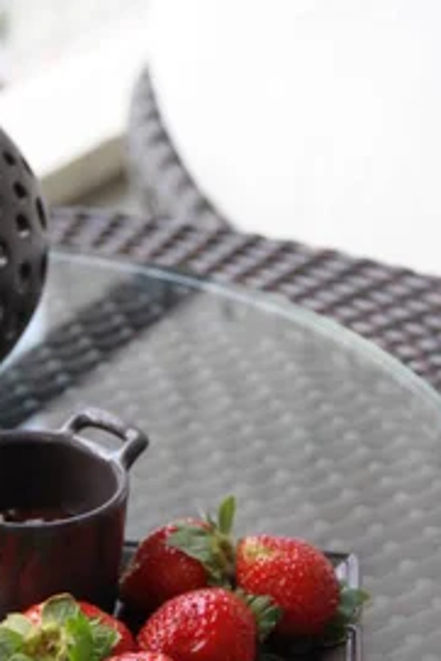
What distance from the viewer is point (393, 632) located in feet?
2.79

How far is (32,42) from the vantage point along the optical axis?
3139mm

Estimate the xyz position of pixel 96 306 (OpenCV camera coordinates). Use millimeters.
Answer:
(-78, -15, 1157)

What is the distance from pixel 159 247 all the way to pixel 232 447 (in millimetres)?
271

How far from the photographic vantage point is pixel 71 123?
7.98 feet

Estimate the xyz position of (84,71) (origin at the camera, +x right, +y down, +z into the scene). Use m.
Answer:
(-0.20, -0.37, 2.62)

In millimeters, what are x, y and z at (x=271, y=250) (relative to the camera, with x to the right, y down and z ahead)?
(35, -55, 1257)

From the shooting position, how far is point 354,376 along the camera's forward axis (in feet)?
3.61

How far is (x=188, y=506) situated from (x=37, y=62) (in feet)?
6.47

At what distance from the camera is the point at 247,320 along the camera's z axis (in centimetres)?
116

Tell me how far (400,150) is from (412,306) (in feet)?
0.97

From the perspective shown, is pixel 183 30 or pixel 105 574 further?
pixel 183 30

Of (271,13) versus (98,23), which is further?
(98,23)

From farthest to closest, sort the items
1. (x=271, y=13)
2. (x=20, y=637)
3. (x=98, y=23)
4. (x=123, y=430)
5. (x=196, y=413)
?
(x=98, y=23) > (x=271, y=13) > (x=196, y=413) > (x=123, y=430) > (x=20, y=637)

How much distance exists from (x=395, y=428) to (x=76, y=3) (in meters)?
2.20

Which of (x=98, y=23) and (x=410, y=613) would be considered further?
(x=98, y=23)

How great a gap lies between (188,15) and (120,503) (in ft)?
2.95

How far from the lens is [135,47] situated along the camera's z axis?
8.85ft

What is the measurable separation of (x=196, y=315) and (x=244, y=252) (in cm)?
11

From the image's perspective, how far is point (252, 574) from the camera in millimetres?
785

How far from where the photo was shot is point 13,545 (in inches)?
29.4

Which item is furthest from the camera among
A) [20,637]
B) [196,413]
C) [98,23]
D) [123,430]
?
[98,23]

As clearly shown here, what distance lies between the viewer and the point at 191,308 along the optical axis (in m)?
1.16
